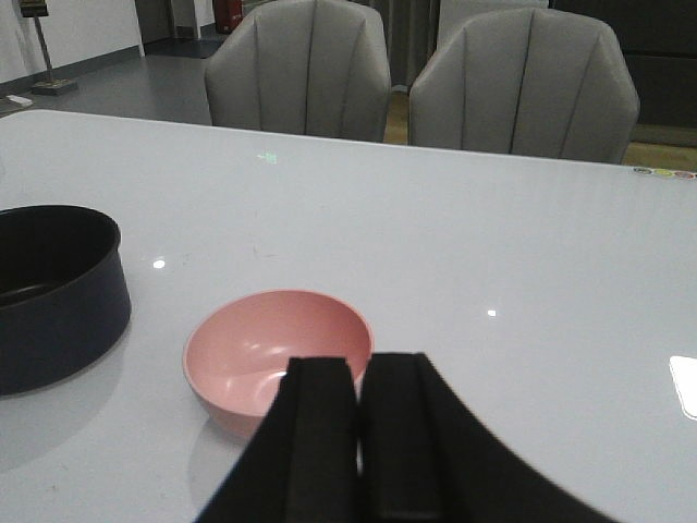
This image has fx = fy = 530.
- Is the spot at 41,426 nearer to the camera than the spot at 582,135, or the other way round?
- The spot at 41,426.
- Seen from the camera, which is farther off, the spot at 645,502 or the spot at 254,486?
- The spot at 645,502.
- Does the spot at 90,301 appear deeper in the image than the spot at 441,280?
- No.
